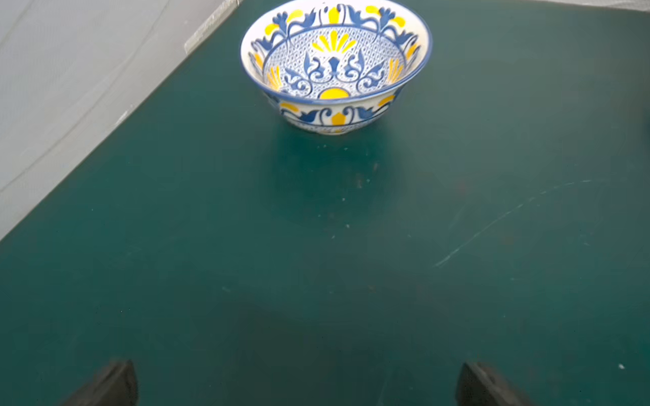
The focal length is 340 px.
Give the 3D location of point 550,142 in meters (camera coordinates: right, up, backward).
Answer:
(0.149, 0.038, -0.238)

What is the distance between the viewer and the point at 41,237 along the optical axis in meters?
0.21

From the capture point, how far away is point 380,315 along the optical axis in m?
0.17

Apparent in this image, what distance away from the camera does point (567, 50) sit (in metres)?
0.30

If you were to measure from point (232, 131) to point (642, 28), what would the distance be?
0.37 m

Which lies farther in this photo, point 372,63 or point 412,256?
point 372,63

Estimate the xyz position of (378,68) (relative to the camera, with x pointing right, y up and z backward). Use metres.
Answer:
(0.039, 0.095, -0.258)

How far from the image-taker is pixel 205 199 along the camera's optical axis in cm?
21.6

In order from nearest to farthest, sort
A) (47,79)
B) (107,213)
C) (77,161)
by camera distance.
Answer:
(107,213) → (47,79) → (77,161)

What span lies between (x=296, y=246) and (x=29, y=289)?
0.15 meters

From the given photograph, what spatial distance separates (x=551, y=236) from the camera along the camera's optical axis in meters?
0.20

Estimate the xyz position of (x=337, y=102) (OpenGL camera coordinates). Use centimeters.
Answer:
(0.7, 5.6, -20.3)

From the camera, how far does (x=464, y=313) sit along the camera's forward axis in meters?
0.17

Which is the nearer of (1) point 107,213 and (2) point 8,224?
(1) point 107,213

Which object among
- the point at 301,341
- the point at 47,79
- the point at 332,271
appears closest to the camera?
the point at 301,341

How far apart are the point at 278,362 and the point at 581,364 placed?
0.432 feet

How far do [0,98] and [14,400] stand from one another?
18.4cm

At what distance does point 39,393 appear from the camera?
14.9 centimetres

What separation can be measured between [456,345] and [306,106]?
0.468ft

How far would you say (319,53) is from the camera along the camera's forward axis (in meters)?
0.27

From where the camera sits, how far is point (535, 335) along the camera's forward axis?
164 millimetres

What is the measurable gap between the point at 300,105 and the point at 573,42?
0.870 feet
